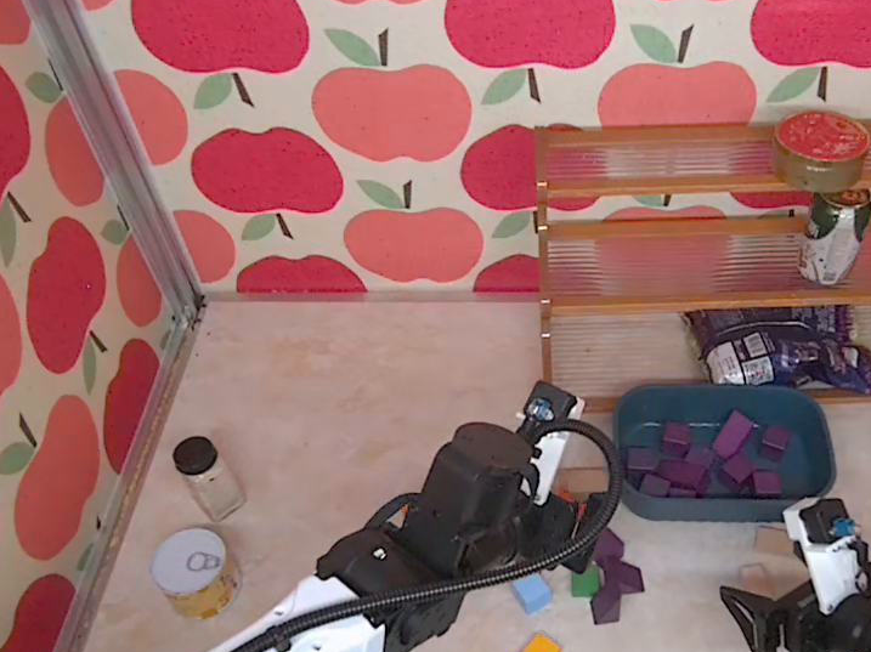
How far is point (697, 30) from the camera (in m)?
0.989
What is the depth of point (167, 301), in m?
1.239
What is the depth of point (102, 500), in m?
1.069
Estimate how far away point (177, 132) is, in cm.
107.2
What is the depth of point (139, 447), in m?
1.137
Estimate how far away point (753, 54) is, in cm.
101.8
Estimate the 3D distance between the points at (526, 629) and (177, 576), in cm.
36.0
